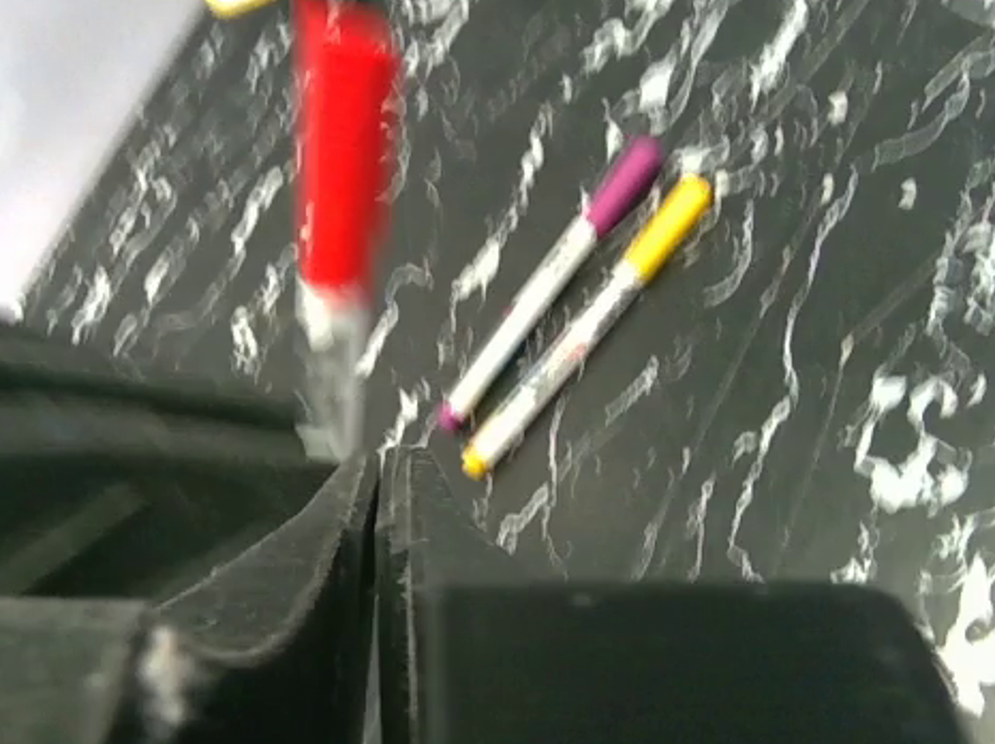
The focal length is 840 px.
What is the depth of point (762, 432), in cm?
28.0
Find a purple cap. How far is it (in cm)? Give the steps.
Position in the image: (628, 180)
Endpoints: (595, 230), (656, 139)
Span in pixels = √((656 - 595)² + (230 - 139)²) = 110 px
Real span ≈ 4.5 cm
Depth = focal length × real span / span in pixels = 840 × 4.5 / 110 = 34.4 cm
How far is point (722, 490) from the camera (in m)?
0.279
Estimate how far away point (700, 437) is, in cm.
29.1
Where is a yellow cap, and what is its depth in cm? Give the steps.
Position in the image: (666, 231)
Endpoints: (635, 267), (704, 180)
Span in pixels = √((704 - 635)² + (267 - 180)²) = 111 px
Real span ≈ 4.4 cm
Depth = focal length × real span / span in pixels = 840 × 4.4 / 111 = 33.3 cm
